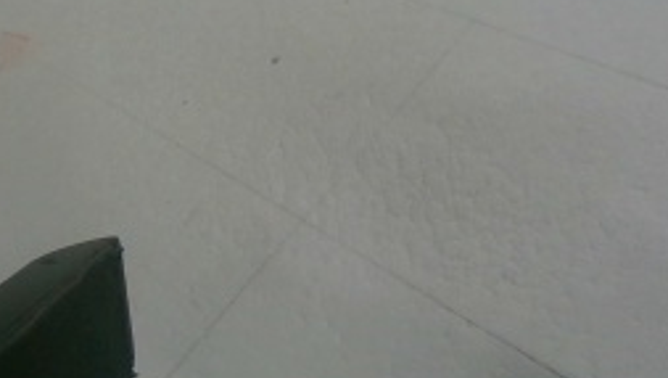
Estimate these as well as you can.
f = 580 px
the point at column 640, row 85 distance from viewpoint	0.174 metres
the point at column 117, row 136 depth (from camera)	0.201 metres
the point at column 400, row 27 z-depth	0.206 metres
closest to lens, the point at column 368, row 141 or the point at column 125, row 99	the point at column 368, row 141
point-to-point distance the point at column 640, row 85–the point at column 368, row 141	0.085 metres
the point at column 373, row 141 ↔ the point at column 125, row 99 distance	0.094 metres
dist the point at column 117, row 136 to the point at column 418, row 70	0.105 metres
